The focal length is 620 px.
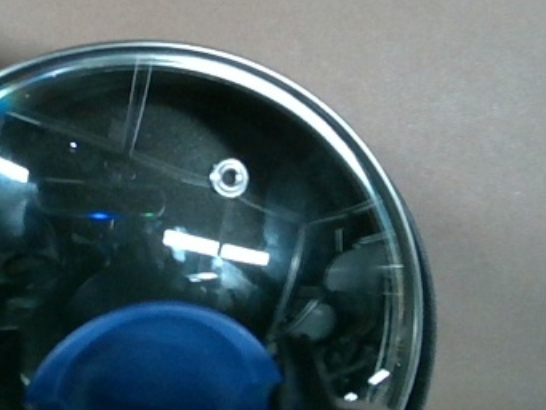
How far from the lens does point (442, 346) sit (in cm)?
29.7

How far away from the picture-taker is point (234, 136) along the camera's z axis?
173 millimetres

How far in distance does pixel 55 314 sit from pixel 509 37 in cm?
22.2

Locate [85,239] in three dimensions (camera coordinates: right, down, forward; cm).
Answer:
(-5.2, 1.0, 16.8)

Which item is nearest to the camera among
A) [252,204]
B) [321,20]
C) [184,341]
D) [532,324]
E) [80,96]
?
[184,341]

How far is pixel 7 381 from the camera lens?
14.3 centimetres

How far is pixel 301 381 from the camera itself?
136 mm

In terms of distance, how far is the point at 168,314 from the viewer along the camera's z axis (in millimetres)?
135

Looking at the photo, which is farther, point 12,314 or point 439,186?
point 439,186

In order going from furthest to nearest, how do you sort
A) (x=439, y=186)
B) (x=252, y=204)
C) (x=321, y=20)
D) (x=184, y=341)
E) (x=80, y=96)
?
(x=439, y=186) > (x=321, y=20) > (x=252, y=204) > (x=80, y=96) > (x=184, y=341)

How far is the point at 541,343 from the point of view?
308 mm

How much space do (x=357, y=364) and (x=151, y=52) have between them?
0.359 ft

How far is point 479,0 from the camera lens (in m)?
0.273

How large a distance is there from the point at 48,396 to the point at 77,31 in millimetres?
160

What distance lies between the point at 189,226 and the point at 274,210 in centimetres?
2.6

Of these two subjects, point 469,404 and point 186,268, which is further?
point 469,404

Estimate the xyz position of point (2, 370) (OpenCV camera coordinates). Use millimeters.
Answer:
(-63, 39, 140)

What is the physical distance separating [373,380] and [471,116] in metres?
0.139

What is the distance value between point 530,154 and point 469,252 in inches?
2.01

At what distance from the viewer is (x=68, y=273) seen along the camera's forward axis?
16.9 cm

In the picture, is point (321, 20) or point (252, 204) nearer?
point (252, 204)

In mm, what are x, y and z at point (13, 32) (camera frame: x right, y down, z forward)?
(-105, -69, 235)

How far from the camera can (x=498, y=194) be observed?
11.45 inches
